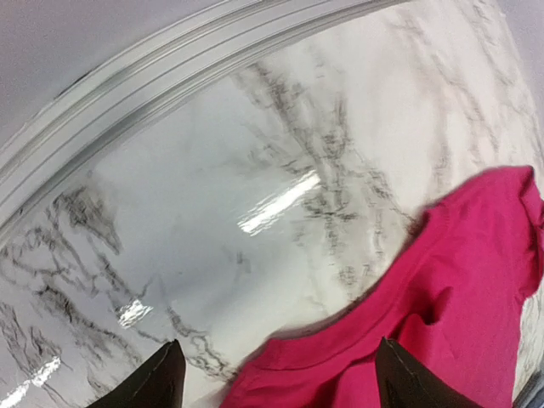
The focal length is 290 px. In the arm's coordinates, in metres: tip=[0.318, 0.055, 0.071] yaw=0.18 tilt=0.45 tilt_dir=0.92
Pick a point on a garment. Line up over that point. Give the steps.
Garment: pixel (448, 299)
Spot straight below the gripper: (239, 290)
Gap right in the image ≈ 0.138 m
Gap up in the image ≈ -0.022 m
Image right, in the arm's axes = (cos(yaw), sin(yaw)) = (cos(0.18), sin(0.18)) = (0.984, 0.179)
Image up, in the arm's axes = (-sin(yaw), cos(yaw)) = (-0.179, 0.984)
Move = gap right × image right + gap up × image up = 0.138 × (0.984, 0.179) + (-0.022) × (-0.179, 0.984) = (0.140, 0.003) m
New position = tip + move = (0.318, 0.055) + (0.140, 0.003) = (0.458, 0.058) m
Length of the move = √(0.140² + 0.003²) = 0.140 m
Lined up already (within 0.02 m)? 0.140 ≥ 0.02, so no
